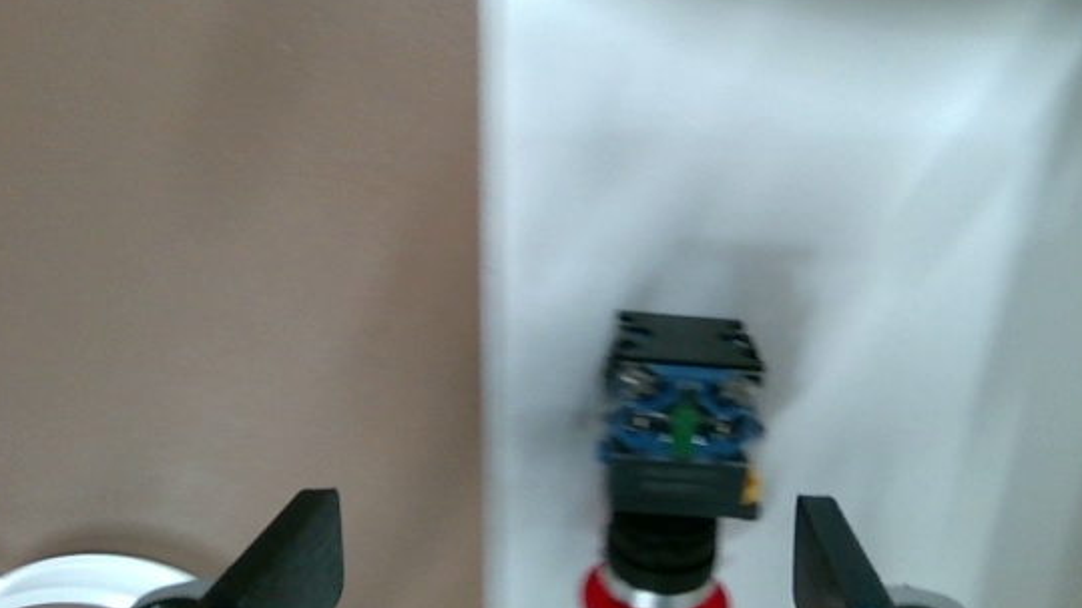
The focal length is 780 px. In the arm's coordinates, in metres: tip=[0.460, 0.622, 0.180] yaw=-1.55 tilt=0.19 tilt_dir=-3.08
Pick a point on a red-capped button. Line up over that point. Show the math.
Red-capped button: pixel (677, 480)
Spot straight below the gripper: (581, 411)
Offset right in the picture ≈ 0.022 m
Offset up in the picture ≈ 0.002 m
Picture right, in the arm's axes = (cos(yaw), sin(yaw)) = (cos(-1.55), sin(-1.55)) = (0.021, -1.000)
Picture up, in the arm's axes = (-sin(yaw), cos(yaw)) = (1.000, 0.021)
Move = offset right * picture right + offset up * picture up = 0.022 * (0.021, -1.000) + 0.002 * (1.000, 0.021) = (0.002, -0.022) m
Goal = tip + move = (0.460, 0.622) + (0.002, -0.022) = (0.462, 0.600) m
Length of the move = sqrt(0.002^2 + (-0.022)^2) = 0.022 m
Lined up already (within 0.02 m)? 0.022 >= 0.02, so no
